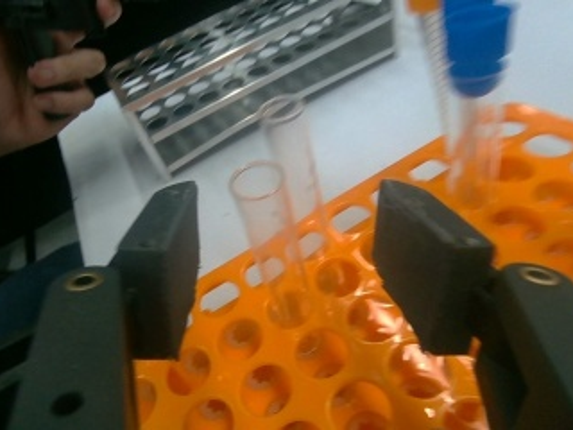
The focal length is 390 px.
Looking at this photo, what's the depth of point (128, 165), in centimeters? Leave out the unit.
35.3

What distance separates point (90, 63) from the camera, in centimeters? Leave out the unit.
29.7

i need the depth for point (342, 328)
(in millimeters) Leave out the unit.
140

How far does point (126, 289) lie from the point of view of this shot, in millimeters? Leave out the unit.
73

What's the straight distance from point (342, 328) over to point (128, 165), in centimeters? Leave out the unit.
28.5

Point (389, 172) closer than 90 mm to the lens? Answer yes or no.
No.

